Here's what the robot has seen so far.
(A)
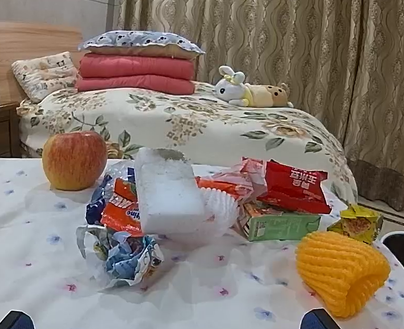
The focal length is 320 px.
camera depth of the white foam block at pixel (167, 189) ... 26 cm
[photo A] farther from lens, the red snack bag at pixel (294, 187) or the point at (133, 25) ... The point at (133, 25)
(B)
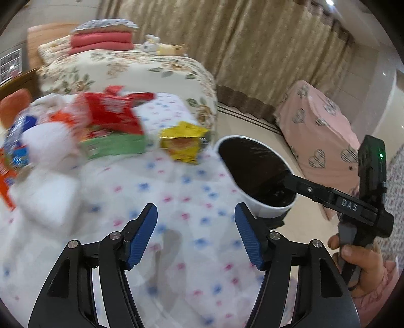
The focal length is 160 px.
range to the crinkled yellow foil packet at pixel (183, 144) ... 19 cm
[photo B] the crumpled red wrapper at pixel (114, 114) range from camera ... 14 cm
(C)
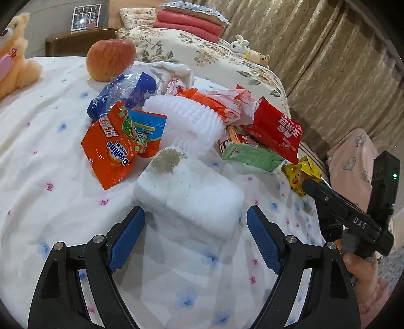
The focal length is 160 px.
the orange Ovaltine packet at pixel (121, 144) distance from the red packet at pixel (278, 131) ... 15 cm
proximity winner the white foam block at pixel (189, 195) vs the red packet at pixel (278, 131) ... The white foam block
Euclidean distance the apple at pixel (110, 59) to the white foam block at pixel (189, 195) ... 23 cm
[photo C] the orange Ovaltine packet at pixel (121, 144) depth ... 12 cm
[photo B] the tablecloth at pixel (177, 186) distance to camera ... 18 cm
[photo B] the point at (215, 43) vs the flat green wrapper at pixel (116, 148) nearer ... The flat green wrapper at pixel (116, 148)
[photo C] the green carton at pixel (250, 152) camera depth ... 18 cm
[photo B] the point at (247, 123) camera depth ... 171 cm
